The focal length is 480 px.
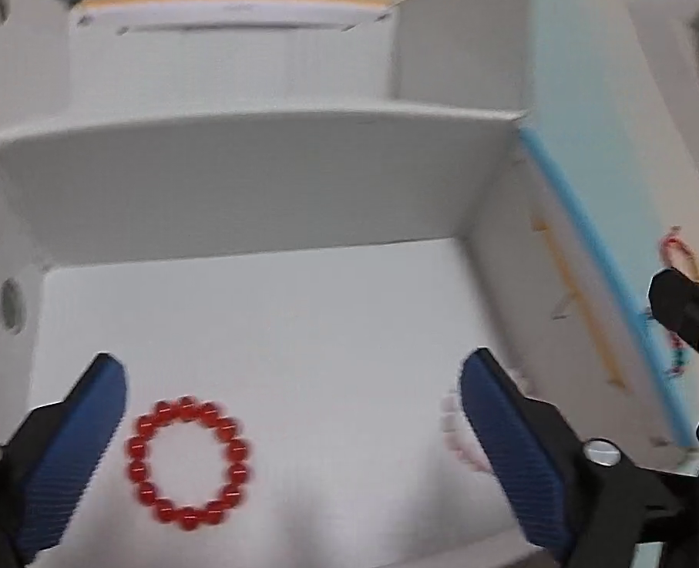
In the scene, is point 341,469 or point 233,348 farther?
point 233,348

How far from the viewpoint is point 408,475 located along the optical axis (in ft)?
0.880

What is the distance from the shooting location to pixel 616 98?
2.079 feet

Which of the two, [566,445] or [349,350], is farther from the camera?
[349,350]

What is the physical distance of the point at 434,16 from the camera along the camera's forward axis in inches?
15.15

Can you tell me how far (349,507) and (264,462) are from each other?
0.182 ft

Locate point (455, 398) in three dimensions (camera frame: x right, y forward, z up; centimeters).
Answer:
(7.1, 30.2, -7.5)

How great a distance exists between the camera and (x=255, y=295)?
0.318m

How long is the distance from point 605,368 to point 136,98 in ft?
1.493

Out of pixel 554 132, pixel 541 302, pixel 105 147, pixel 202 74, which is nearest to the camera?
pixel 105 147

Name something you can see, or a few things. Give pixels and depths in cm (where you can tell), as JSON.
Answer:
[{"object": "open white box", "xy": [248, 163], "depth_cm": 26.8}, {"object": "red bead bracelet", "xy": [189, 462]}]

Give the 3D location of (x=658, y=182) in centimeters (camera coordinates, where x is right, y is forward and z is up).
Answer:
(40.7, 51.4, 11.9)

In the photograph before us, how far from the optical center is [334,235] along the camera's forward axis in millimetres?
341

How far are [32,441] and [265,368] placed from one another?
222 mm

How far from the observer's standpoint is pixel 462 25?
0.344m

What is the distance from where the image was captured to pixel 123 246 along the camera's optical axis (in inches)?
11.68

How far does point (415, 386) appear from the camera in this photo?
302mm

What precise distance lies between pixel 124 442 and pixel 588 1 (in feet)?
3.914
